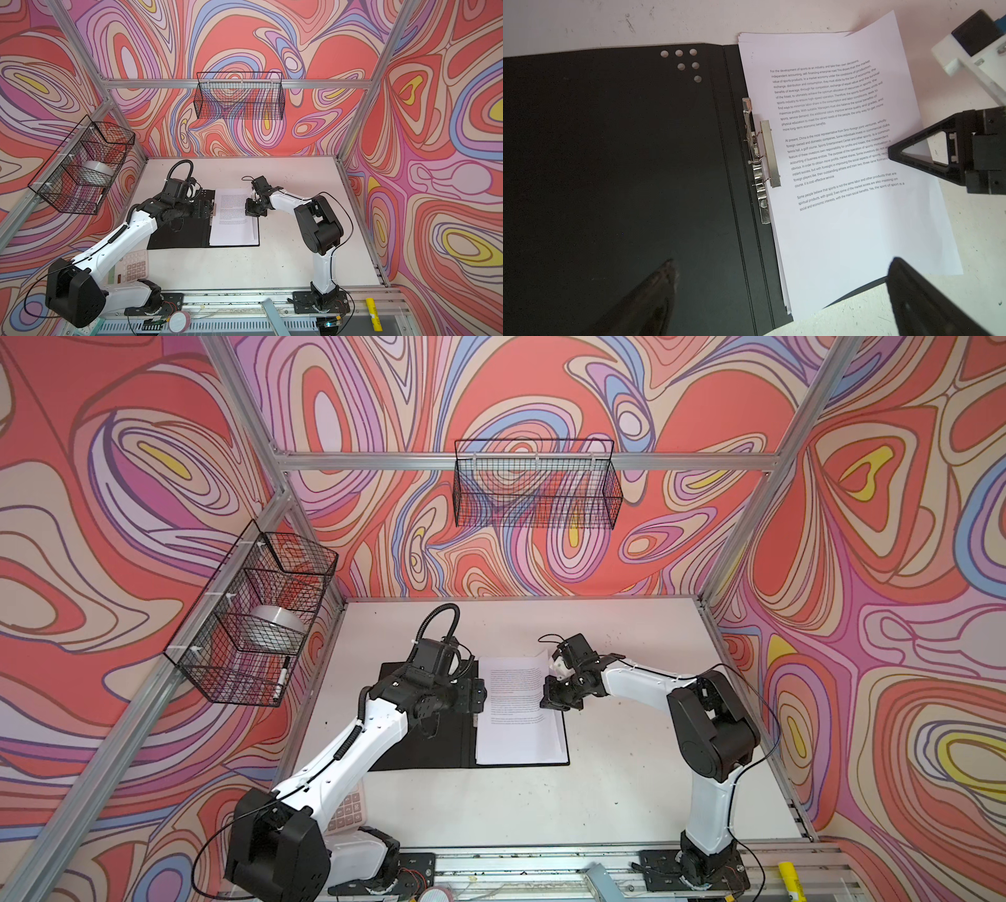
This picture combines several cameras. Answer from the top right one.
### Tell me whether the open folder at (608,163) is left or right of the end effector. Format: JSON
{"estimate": "left"}

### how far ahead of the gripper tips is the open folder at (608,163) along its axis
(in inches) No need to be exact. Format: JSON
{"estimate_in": 5}

